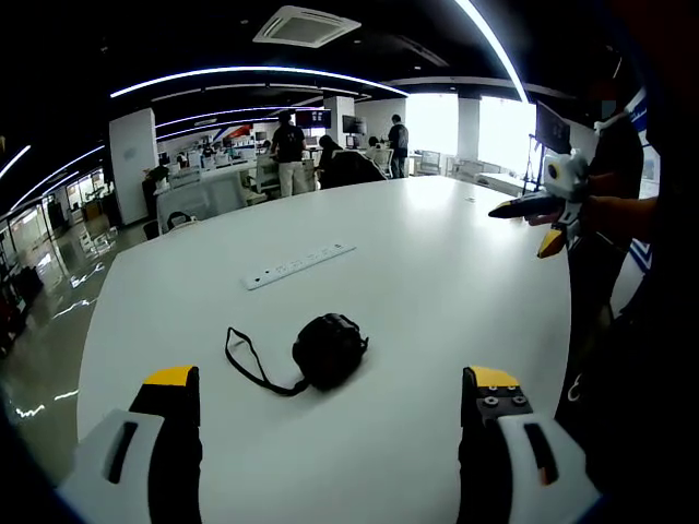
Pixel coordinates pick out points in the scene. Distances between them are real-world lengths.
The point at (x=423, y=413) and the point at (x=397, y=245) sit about 46 centimetres from each other.
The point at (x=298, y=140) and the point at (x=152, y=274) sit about 279 centimetres from each other.
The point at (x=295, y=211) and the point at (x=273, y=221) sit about 12 centimetres from each other.
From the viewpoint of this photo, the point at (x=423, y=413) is 23 centimetres away.
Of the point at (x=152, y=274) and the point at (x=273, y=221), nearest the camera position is the point at (x=152, y=274).
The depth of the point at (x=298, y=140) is 272 centimetres.
